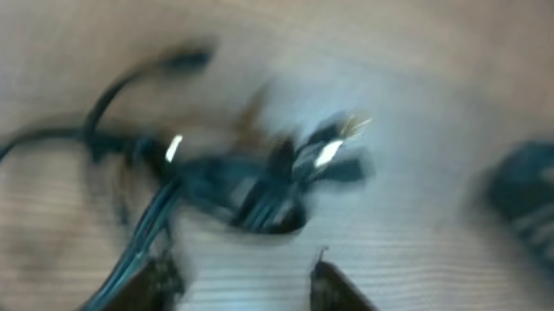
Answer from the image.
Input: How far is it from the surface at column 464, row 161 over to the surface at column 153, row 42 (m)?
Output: 0.311 m.
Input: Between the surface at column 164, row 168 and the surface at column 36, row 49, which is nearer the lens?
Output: The surface at column 36, row 49.
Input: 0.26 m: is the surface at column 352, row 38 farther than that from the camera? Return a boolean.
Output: True
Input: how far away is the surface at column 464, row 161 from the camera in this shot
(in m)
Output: 0.427 m.
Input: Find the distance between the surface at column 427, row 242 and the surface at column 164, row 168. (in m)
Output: 0.268 m.
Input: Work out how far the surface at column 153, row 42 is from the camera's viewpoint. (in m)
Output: 0.252 m.
